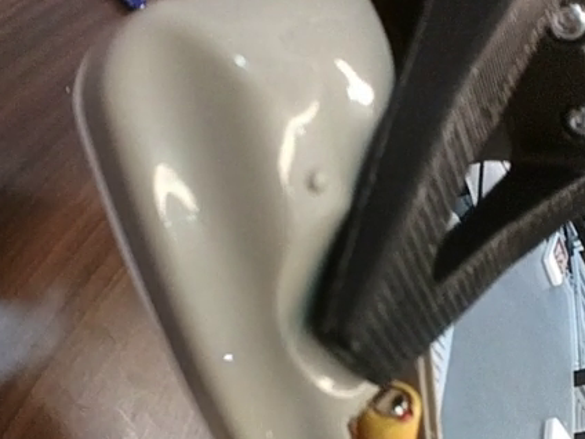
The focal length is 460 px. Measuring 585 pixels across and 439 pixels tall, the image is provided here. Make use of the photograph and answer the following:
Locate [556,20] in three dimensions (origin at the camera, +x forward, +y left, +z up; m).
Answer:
(0.063, -0.042, 0.033)

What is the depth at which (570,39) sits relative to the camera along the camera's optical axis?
6.4cm

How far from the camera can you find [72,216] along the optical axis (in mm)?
193

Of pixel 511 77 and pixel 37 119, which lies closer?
pixel 511 77

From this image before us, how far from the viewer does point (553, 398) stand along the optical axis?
521mm

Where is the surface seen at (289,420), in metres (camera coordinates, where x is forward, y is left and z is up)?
(0.059, 0.001, -0.027)

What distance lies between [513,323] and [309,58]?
20.86 inches

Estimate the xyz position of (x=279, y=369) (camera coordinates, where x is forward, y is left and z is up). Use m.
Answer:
(0.056, 0.002, -0.019)

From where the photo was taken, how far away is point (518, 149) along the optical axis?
0.281 ft

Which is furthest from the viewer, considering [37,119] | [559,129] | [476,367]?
[476,367]

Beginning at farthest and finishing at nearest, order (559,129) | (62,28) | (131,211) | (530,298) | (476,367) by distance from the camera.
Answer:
(530,298) > (476,367) > (62,28) > (559,129) > (131,211)

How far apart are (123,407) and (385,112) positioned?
0.172 m

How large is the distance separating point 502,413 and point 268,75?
0.461 meters

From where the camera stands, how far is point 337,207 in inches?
2.15

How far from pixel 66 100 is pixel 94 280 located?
9.3 cm

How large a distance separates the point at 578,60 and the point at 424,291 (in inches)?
1.91

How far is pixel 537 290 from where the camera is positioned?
0.603 m

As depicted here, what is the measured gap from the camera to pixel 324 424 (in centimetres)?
6.0

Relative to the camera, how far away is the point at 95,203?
0.670 ft

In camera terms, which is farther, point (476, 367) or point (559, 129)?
point (476, 367)

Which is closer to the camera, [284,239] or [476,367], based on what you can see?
[284,239]

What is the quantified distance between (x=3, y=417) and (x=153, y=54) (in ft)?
0.535

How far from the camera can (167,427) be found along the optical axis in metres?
0.187
